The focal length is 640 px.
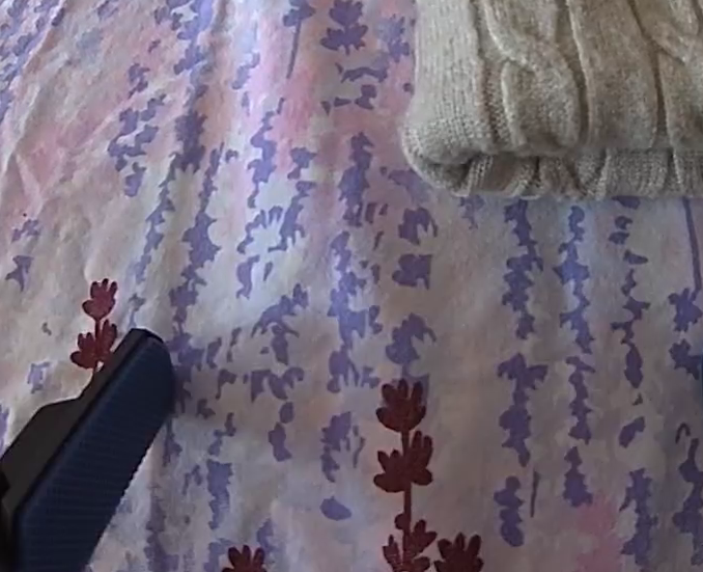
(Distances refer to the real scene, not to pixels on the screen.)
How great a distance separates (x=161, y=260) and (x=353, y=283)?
4.2cm

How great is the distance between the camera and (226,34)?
0.146 m

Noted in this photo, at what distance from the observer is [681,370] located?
10.9cm

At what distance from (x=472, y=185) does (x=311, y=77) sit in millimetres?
46

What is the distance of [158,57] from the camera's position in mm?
149

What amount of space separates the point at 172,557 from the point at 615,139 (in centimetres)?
11.0

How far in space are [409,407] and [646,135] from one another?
6.2cm

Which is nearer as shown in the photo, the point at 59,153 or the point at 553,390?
the point at 553,390

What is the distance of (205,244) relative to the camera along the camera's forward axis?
0.426ft

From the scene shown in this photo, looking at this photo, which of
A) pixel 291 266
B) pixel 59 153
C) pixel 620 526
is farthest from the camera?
pixel 59 153

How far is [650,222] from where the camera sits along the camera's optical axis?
0.119 metres

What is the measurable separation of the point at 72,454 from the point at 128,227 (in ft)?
0.206

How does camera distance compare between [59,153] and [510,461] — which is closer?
[510,461]

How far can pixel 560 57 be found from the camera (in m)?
0.093

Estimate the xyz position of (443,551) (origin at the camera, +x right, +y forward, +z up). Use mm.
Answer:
(14, 102, -46)

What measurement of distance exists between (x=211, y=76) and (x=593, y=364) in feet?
0.348

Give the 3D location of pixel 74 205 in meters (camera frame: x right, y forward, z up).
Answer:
(-0.065, 0.138, 0.016)

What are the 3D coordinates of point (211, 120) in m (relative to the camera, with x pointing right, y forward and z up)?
(-0.033, 0.139, 0.036)

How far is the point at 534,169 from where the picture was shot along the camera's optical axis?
0.368ft

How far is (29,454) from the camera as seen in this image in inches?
3.25

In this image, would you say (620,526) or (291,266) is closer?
(620,526)

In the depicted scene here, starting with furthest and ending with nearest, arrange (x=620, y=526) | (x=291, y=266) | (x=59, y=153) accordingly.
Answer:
(x=59, y=153) → (x=291, y=266) → (x=620, y=526)

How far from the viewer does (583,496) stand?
0.341 ft
